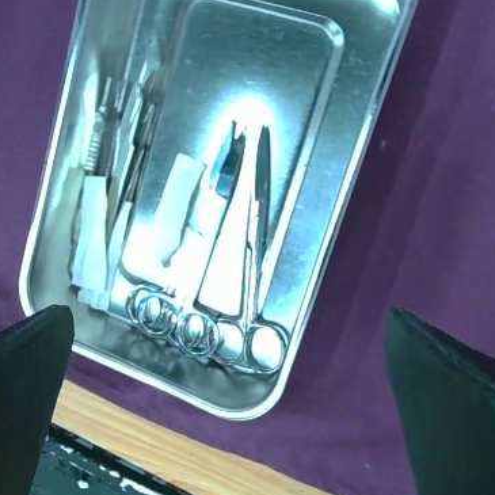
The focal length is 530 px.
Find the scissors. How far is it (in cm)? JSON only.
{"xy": [259, 353], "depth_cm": 30.5}
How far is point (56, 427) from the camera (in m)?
0.36
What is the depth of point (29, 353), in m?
0.12
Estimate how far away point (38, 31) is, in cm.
32.0
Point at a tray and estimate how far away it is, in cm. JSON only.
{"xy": [223, 41], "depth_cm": 28.8}
